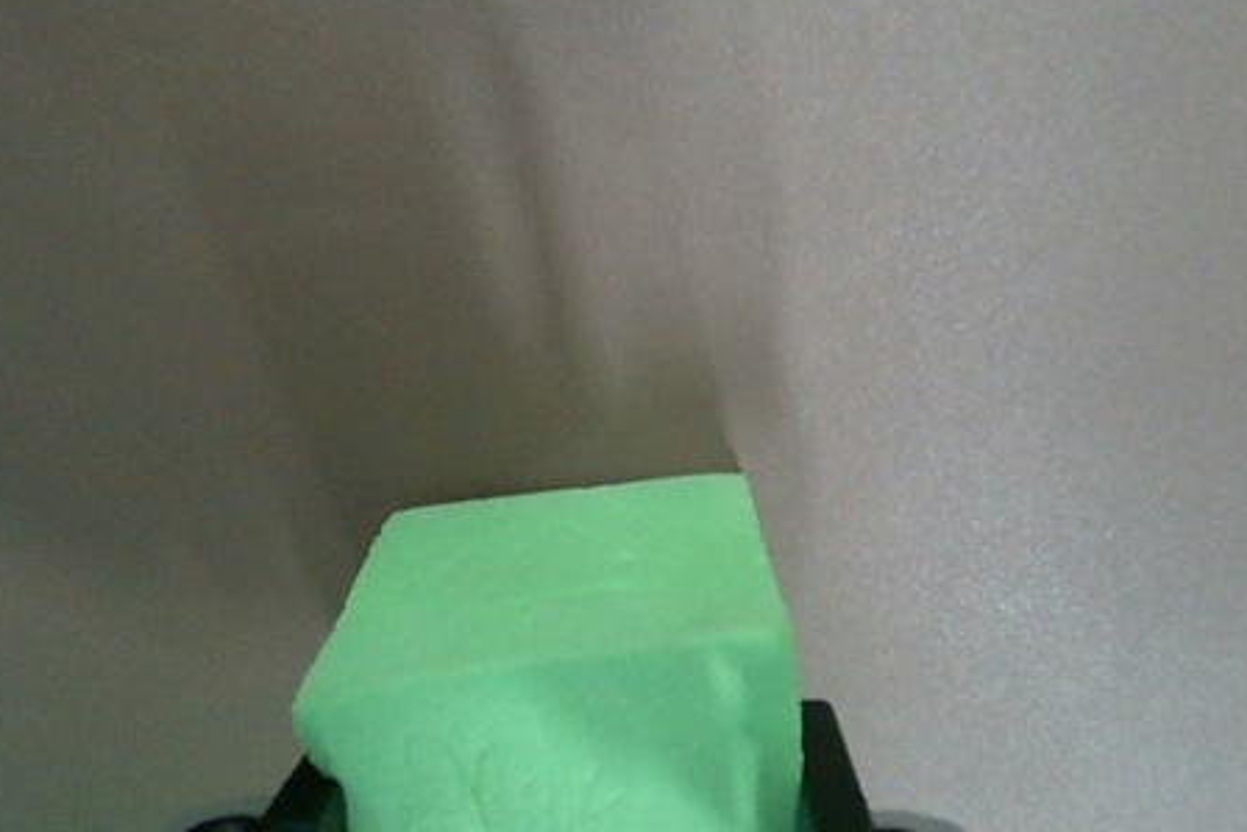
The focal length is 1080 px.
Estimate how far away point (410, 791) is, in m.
0.12
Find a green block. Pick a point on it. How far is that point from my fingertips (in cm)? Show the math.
Where the fingertips would meet: pixel (589, 784), depth ~ 16.4 cm
Green block: pixel (546, 705), depth ~ 12.2 cm
Ahead = object depth - fingertip depth = 12.2 - 16.4 = -4.2 cm
Right of the fingertips ~ -0.2 cm
Down from the fingertips ~ -2.5 cm
Total distance = sqrt(ahead**2 + right**2 + down**2) = sqrt((-4.2)**2 + (-0.2)**2 + (-2.5)**2) = 4.9 cm
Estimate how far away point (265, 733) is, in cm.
19.5
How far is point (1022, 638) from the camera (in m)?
0.19
